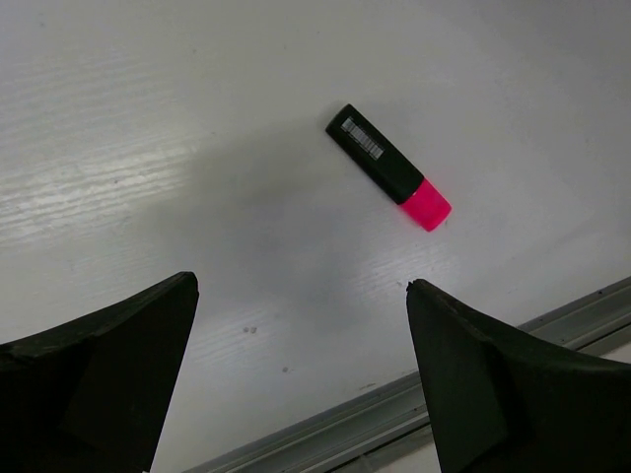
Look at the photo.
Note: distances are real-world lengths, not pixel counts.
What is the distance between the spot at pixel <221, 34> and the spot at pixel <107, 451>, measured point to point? 223 mm
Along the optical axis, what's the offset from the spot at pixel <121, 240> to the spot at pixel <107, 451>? -145 mm
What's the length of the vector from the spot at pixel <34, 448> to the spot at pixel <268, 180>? 199 mm
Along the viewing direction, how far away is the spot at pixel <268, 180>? 252 mm
